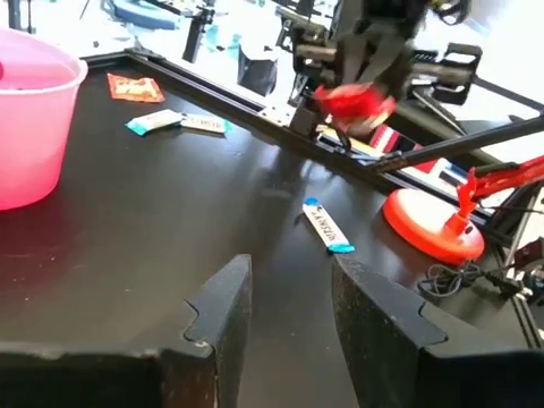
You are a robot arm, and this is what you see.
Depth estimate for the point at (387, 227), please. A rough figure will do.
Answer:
524 mm.
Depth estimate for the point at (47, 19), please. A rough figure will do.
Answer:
3034 mm.
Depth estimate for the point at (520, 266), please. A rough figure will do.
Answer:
467 mm.
